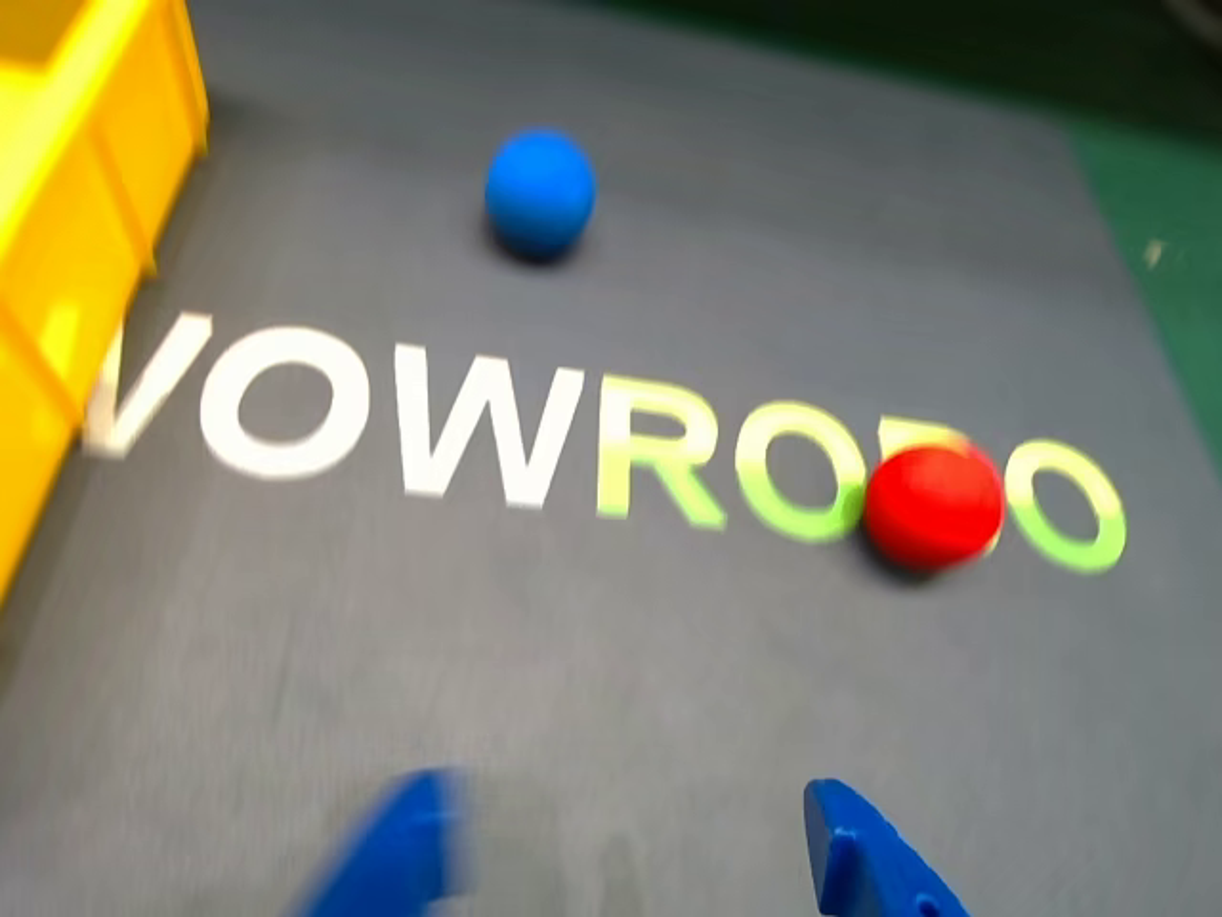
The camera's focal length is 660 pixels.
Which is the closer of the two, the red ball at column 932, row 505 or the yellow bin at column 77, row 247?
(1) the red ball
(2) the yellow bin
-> 2
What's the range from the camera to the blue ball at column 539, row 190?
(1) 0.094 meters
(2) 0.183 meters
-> 2
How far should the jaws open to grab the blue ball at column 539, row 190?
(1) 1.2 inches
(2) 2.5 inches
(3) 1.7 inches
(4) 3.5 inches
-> 1
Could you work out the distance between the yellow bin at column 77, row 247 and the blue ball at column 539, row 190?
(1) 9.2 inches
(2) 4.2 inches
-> 2
